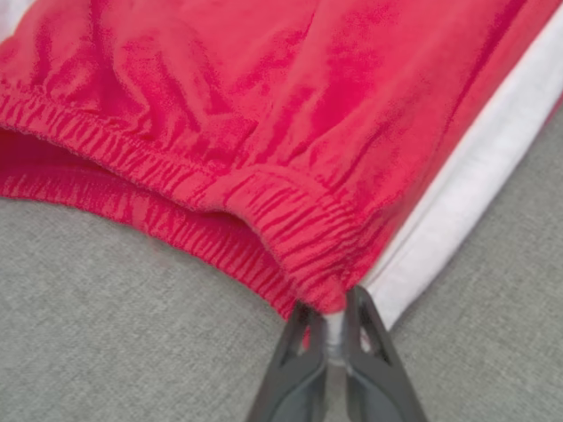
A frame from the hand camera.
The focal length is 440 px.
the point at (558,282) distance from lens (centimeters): 13
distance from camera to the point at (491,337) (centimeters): 13
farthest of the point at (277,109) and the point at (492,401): point at (277,109)
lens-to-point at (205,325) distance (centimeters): 14
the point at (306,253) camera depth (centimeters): 11
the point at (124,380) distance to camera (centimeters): 14
